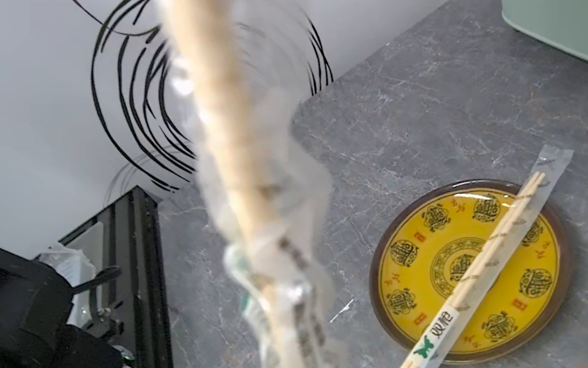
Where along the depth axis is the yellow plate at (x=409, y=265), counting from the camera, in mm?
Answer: 339 millimeters
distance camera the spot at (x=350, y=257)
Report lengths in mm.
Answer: 386 millimeters
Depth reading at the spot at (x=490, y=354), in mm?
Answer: 246 millimeters
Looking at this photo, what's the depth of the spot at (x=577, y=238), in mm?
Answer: 278 millimeters
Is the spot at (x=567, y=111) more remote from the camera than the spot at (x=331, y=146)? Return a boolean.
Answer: False
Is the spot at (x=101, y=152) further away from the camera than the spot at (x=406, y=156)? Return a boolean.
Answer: True
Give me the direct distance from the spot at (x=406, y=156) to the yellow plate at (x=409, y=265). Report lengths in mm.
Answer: 132 millimeters
